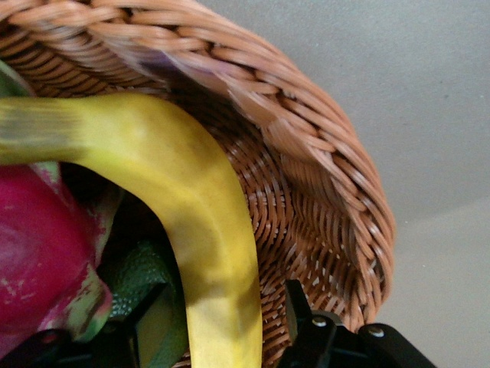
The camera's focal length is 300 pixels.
The TCP must translate sideways to align with the basket at (x=322, y=218), by 4.7 centimeters to the right.
In the gripper's camera frame, the direction toward the basket at (x=322, y=218) is up.
In the end effector's frame, the yellow banana at (x=135, y=138)'s up/down displacement from the approach line is 8.2 centimeters up.
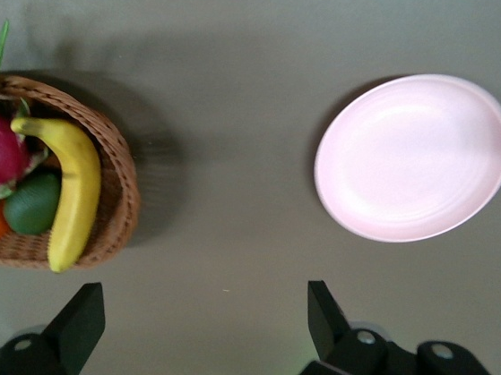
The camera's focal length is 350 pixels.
The TCP must translate sideways to align with the banana at (x=66, y=140), by 15.7 centimeters to the left.
In the gripper's camera frame, the direction toward the banana at (x=66, y=140) is up.
In the end effector's frame, the pink plate at (x=415, y=156)'s up/down displacement from the approach line is 4.0 centimeters up.
